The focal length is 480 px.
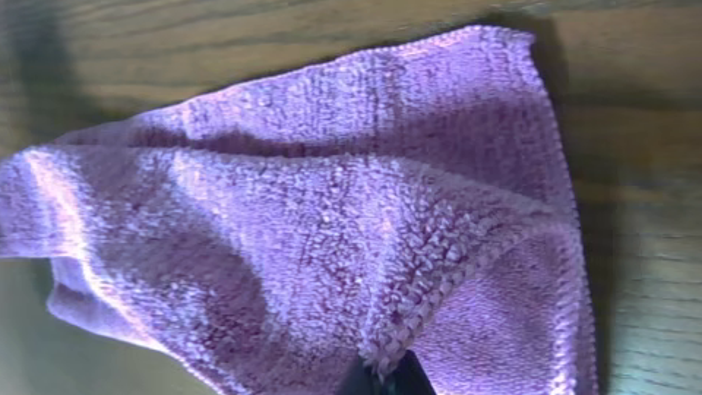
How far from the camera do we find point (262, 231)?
7.15 inches

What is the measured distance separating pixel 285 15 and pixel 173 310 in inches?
4.67

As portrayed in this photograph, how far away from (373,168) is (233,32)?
0.311 feet

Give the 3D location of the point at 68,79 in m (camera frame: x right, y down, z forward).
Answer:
(-0.165, -0.069, 0.287)

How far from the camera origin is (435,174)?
0.470 feet

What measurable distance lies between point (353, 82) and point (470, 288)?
0.260 ft

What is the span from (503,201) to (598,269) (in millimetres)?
35

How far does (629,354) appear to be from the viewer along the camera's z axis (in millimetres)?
124

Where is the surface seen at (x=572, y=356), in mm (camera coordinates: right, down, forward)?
(61, 43, 124)

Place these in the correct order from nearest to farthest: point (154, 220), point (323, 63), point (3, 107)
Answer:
point (323, 63) < point (154, 220) < point (3, 107)

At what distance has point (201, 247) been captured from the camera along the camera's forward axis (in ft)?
0.628

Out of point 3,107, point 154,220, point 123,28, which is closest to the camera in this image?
point 154,220

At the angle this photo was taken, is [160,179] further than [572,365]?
Yes

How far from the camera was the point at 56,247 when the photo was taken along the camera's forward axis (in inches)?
9.18

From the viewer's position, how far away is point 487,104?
0.138 metres

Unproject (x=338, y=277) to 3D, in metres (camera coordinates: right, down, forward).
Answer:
(-0.004, 0.027, 0.161)

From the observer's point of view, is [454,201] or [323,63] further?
[323,63]

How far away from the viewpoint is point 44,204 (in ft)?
0.757

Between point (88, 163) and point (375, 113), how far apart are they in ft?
0.476

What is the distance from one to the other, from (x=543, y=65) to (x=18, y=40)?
0.334 m

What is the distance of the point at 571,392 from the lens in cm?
12.5

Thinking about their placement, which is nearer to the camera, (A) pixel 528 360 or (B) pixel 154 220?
(A) pixel 528 360

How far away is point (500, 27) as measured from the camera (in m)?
0.133
